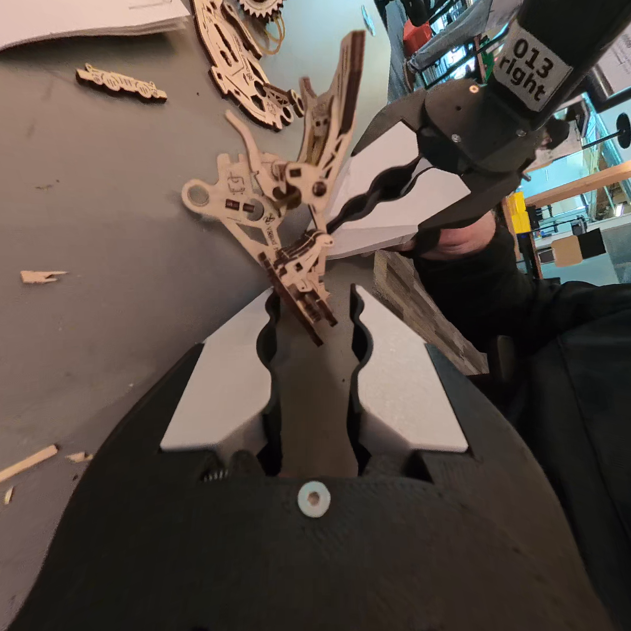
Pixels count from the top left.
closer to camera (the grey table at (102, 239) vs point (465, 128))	grey table at (102, 239)
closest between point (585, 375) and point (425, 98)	point (425, 98)
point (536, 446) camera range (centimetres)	22
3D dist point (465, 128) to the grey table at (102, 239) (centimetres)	20
